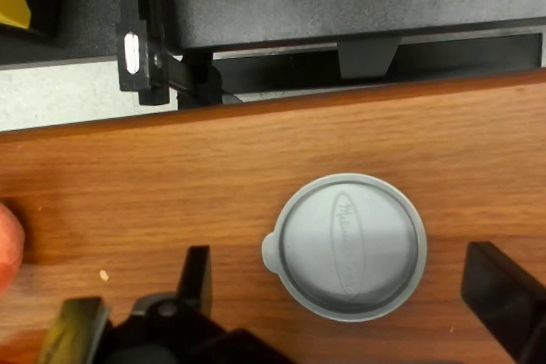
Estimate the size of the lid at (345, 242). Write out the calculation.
Actual span ≈ 6.6 cm
Edge pixels: (298, 190), (402, 304)
Apparent span = √((402 - 298)² + (304 - 190)²) = 154 px
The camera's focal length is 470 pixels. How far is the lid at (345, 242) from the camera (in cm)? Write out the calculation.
Distance = focal length × actual span / apparent span = 470 × 6.6 / 154 = 20.1 cm
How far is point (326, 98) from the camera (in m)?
0.20
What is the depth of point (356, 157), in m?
0.20
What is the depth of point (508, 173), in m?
0.19
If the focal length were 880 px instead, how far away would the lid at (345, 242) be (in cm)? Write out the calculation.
Distance = focal length × actual span / apparent span = 880 × 6.6 / 154 = 37.7 cm
